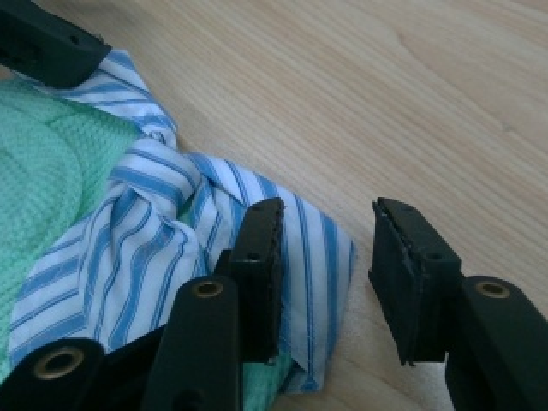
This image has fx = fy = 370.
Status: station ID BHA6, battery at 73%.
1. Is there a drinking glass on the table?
No, there is no drinking glass in view.
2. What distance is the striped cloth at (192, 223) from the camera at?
Approx. 10.6 cm
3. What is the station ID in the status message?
BHA6
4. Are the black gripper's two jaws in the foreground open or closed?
The jaws in the foreground are open, with a gap between them.
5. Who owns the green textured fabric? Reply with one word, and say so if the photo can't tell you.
Unknown
